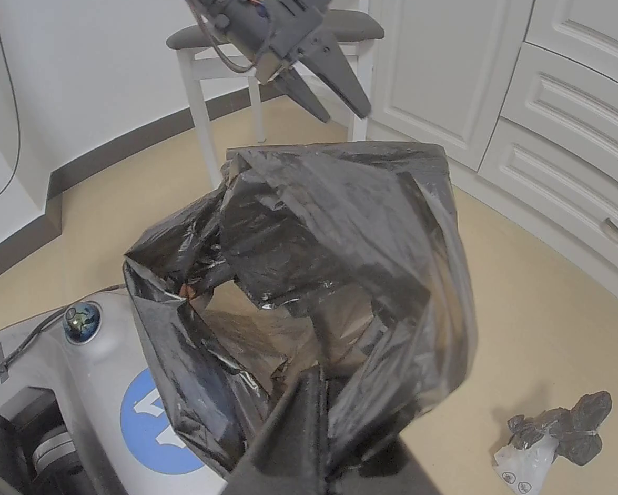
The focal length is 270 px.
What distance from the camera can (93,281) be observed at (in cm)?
58.4

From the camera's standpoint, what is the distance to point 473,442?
13.74 inches

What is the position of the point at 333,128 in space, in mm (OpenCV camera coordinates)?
(96, -465, 1009)

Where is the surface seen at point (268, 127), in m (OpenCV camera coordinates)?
(-0.164, -0.476, 1.024)

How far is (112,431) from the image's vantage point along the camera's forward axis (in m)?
0.175

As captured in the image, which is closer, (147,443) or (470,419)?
(147,443)

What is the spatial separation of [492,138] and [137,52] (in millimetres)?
1167

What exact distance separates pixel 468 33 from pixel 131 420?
86.3 cm

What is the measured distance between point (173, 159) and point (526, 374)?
3.891 ft

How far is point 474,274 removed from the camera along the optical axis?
1.838 feet

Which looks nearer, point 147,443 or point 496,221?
point 147,443

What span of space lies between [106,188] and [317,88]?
887mm

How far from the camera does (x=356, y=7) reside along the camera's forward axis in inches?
24.69

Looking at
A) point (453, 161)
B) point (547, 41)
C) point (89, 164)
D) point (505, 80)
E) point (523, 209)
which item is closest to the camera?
point (547, 41)

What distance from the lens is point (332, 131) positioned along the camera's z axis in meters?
0.980

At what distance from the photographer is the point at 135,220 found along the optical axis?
719mm

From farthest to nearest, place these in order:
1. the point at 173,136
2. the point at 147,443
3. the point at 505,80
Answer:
the point at 173,136 > the point at 505,80 > the point at 147,443

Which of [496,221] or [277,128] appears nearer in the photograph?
[496,221]

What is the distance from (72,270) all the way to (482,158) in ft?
3.757

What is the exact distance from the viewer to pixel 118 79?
2.475 feet

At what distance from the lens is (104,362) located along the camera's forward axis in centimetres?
21.1

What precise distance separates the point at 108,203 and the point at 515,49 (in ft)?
3.933

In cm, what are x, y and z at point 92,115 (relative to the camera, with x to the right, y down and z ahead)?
(-78.9, -45.9, 76.8)
